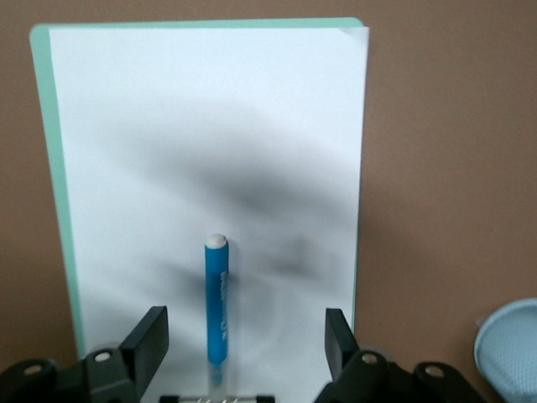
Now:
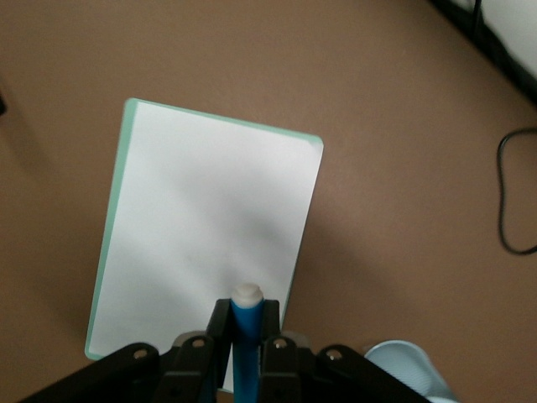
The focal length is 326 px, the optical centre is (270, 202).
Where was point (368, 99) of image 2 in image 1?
out of view
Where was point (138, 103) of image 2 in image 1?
[50, 32]
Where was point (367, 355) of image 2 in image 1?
[485, 330]
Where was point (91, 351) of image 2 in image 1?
out of view
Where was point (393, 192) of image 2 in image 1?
[488, 82]
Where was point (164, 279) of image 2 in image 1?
[169, 294]
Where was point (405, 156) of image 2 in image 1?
[502, 16]
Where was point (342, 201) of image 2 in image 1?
[411, 114]
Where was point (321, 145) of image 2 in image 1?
[363, 29]
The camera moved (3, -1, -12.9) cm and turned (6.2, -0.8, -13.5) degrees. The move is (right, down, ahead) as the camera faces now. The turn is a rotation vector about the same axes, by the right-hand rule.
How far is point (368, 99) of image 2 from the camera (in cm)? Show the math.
In image 1: out of view, so can't triangulate
Depth ≈ 34.4 cm
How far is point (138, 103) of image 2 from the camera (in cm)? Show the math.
In image 1: (50, 32)
Lens distortion: small
Without the rotation = (50, 32) rotated by (-6.2, 0.8, 13.5) degrees = (107, 33)
Shift in y = 33 - 103 = -70 px
Pixels from centre = 33 - 202 = -169 px
Depth = (focal length · move down - pixels from centre · move ahead) / shift = (326 · (-1) - (-169) · (-12.9)) / (-70) = (-326 - 2180.1) / (-70) = -2506.1 / (-70) = 35.8 cm
